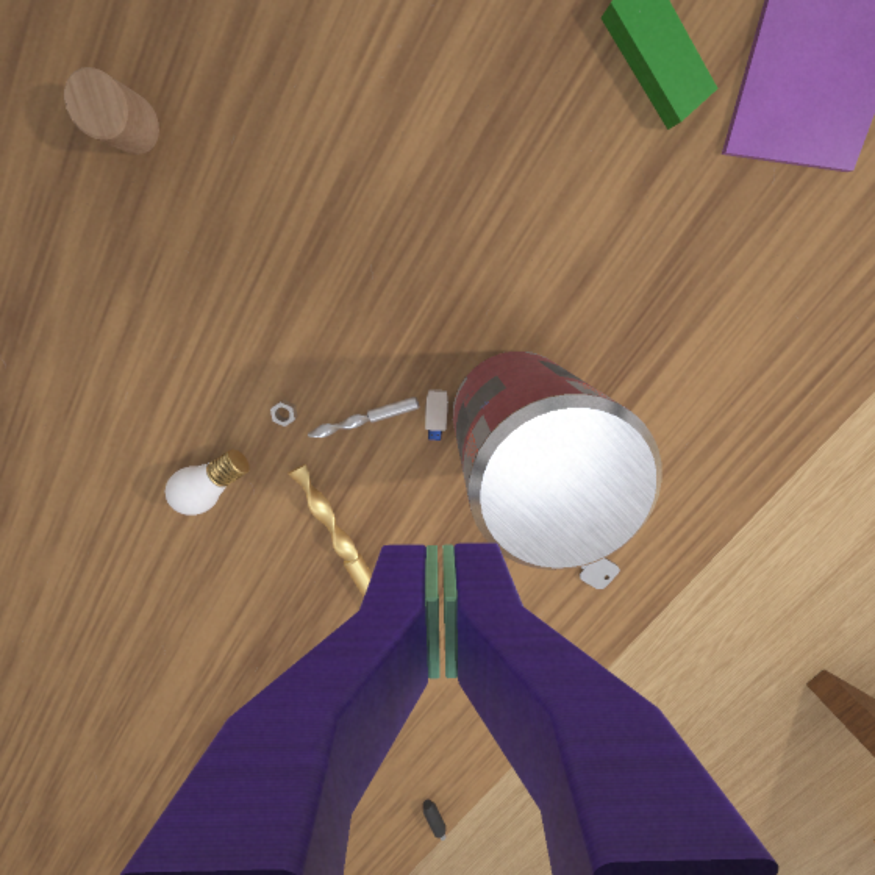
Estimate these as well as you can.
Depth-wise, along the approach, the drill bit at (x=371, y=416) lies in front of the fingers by 6.6 in.
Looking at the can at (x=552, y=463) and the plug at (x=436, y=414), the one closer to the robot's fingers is the can.
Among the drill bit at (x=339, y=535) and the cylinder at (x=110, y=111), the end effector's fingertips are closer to the drill bit.
